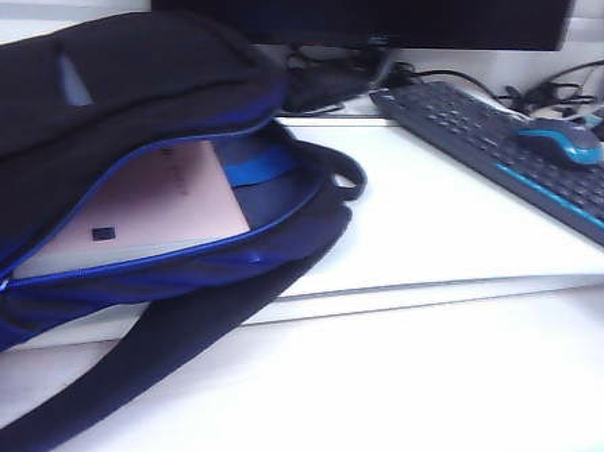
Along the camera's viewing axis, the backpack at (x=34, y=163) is 14.5 in out.
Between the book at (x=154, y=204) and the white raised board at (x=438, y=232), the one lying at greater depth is the white raised board.
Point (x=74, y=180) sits 13.7 in from the camera.
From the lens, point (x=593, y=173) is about 26.2 in away.
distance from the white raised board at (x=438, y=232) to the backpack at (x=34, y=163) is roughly 13.9 in
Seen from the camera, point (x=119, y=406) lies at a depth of 15.8 in.
